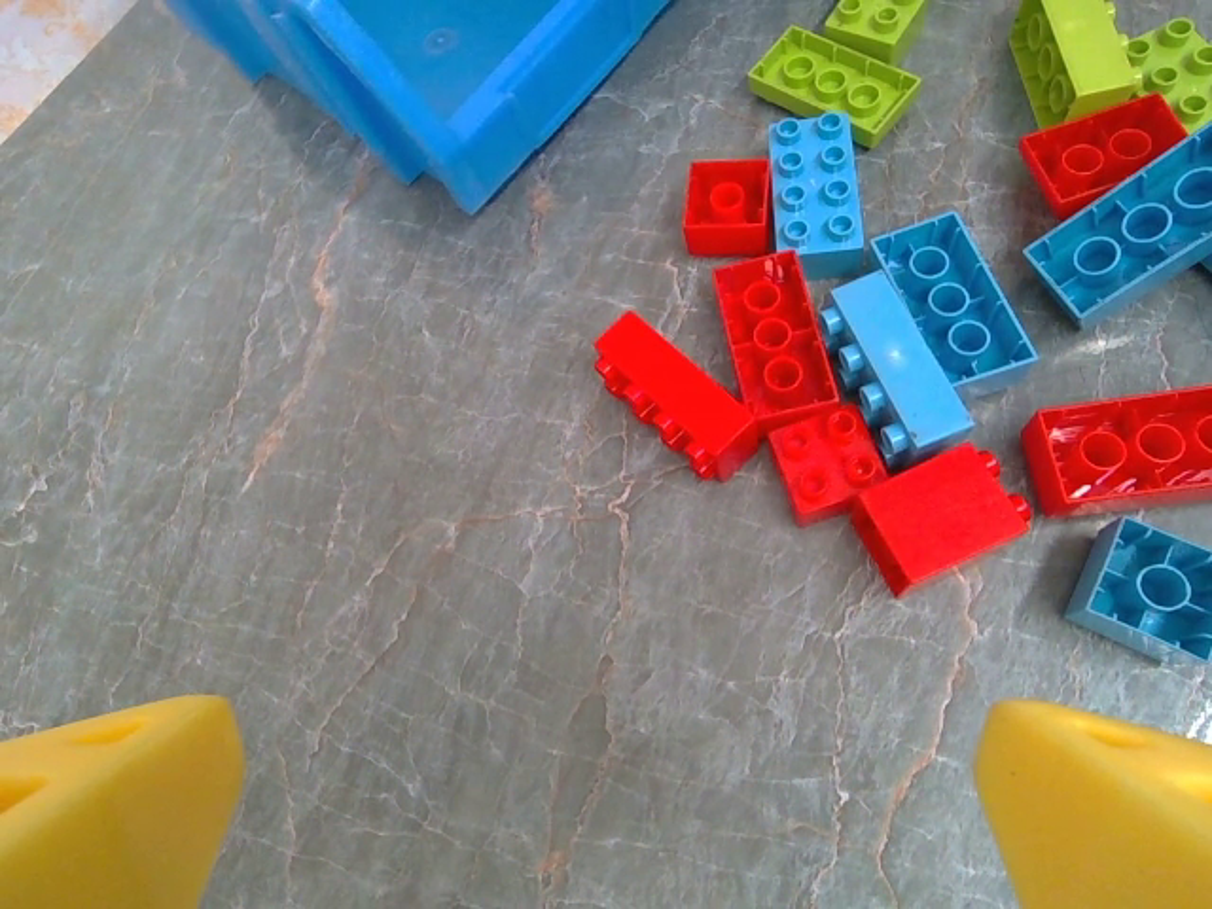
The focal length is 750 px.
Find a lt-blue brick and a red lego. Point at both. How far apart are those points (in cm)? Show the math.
Lt-blue brick: at (911, 402), depth ≈ 23.7 cm
Red lego: at (701, 421), depth ≈ 25.3 cm
Gap in the image plane ≈ 6.5 cm
Depth gap = 25.3 - 23.7 = 1.6 cm
Total distance = √(gap in the image plane² + depth gap²) = √(6.5² + 1.6²) = 6.7 cm
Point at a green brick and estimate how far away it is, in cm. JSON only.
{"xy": [809, 74], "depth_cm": 31.3}
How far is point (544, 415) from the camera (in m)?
0.302
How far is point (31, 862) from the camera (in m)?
0.062
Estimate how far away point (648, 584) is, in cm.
26.9
